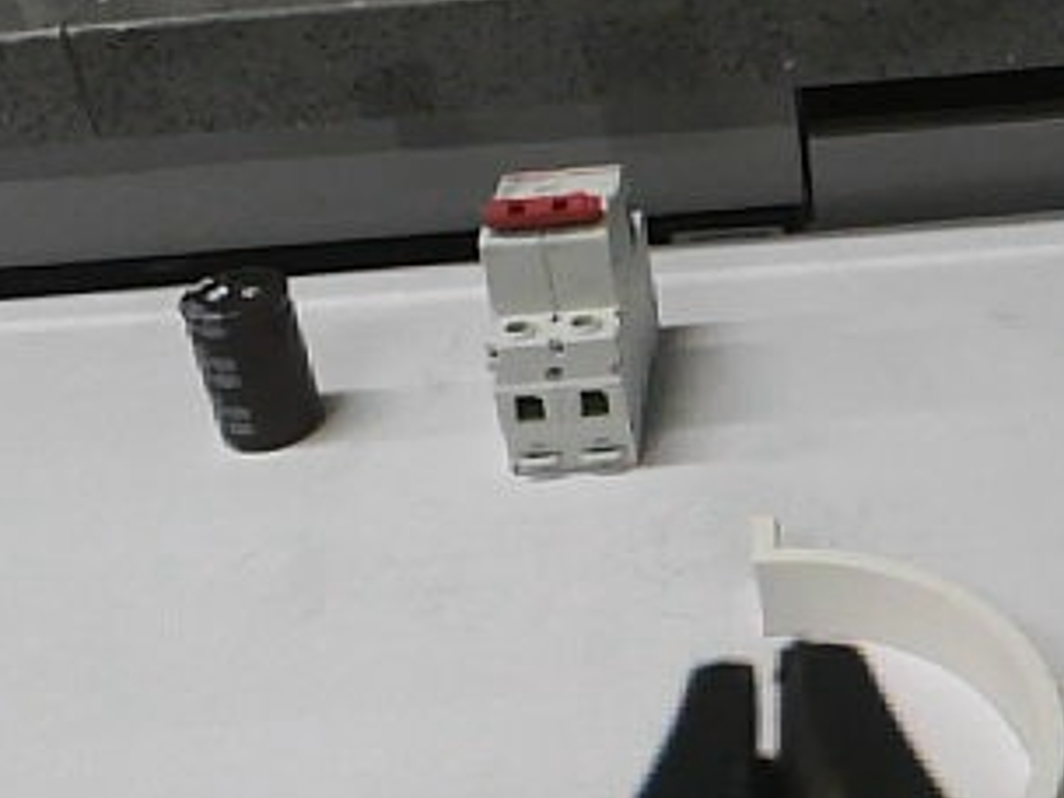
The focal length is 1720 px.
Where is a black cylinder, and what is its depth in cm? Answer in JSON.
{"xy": [253, 362], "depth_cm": 48.8}
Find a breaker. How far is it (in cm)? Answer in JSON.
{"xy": [568, 323], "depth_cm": 45.9}
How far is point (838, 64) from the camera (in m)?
0.54
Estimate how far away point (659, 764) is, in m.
0.10
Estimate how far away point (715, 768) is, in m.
0.10
